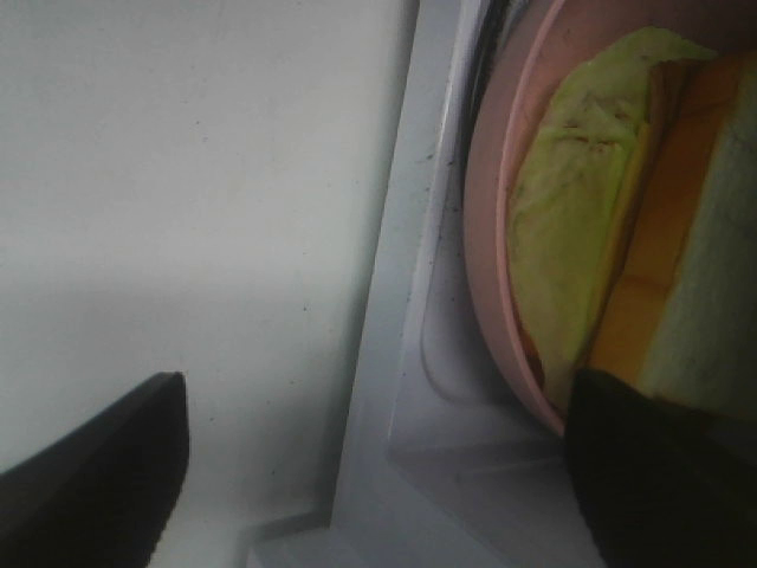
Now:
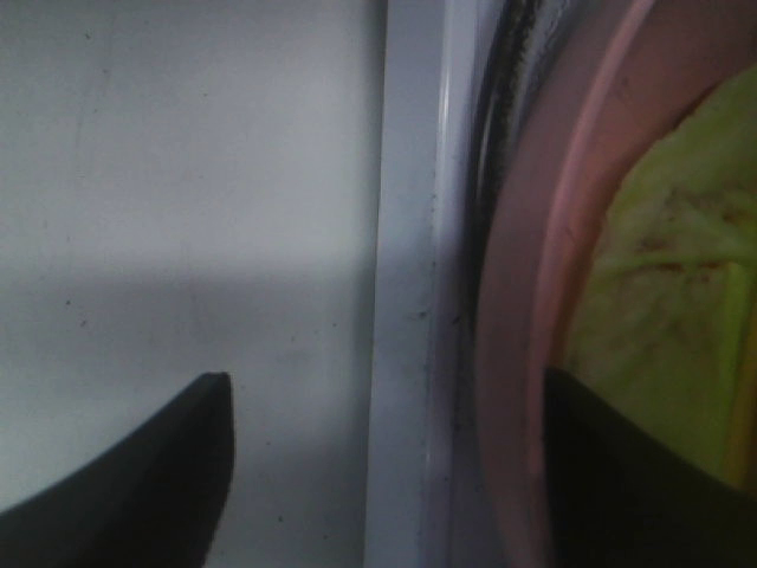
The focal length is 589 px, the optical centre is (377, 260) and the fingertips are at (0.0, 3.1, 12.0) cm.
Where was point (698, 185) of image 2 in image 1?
[602, 92]
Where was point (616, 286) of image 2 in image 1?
[550, 146]
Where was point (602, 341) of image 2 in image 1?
[538, 178]
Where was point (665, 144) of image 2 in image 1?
[586, 66]
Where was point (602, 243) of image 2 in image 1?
[545, 119]
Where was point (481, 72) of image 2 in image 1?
out of view
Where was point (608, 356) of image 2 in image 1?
[541, 188]
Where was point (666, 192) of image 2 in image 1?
[584, 94]
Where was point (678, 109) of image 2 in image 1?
[598, 48]
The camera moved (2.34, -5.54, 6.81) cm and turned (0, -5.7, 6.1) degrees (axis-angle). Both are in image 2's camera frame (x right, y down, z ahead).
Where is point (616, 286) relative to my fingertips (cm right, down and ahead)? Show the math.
In image 1: (550, 146)
Lens distortion: small
Without the rotation = (550, 146) rotated by (0, 5.7, -6.1) degrees = (602, 121)
Shift in y = 121 - 286 = -165 px
Pixels from centre = 121 - 260 = -139 px
Depth = (focal length × move down - pixels from centre × move ahead) / shift = (589 × (-5.54) - (-139) × 6.81) / (-165) = (-3263.06 - (-946.59)) / (-165) = -2316.47 / (-165) = 14.0 cm
Right of the camera = (x - centre x) × depth / focal length = (616 - 377) × 14.0 / 589 = 5.7 cm
Down from the camera = (y - centre y) × depth / focal length = (286 - 260) × 14.0 / 589 = 0.6 cm
Offset = (right, down, depth) - fingertips = (5.7, 0.6, 14.0) - (0.0, 3.1, 12.0) = (5.7, -2.5, 2.0) cm
If I closed now, would that point be between the fingertips? no
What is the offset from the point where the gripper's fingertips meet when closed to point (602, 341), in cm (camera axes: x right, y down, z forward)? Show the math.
In image 1: (538, 178)
Lens distortion: small
Without the rotation = (538, 178) rotated by (0, 5.7, -6.1) degrees = (593, 155)
Shift in y = 155 - 341 = -186 px
Pixels from centre = 155 - 260 = -105 px
Depth = (focal length × move down - pixels from centre × move ahead) / shift = (589 × (-5.54) - (-105) × 6.81) / (-186) = (-3263.06 - (-715.05)) / (-186) = -2548.01 / (-186) = 13.7 cm
Right of the camera = (x - centre x) × depth / focal length = (602 - 377) × 13.7 / 589 = 5.2 cm
Down from the camera = (y - centre y) × depth / focal length = (341 - 260) × 13.7 / 589 = 1.9 cm
Offset = (right, down, depth) - fingertips = (5.2, 1.9, 13.7) - (0.0, 3.1, 12.0) = (5.2, -1.2, 1.7) cm
If I closed now, would that point be between the fingertips? no
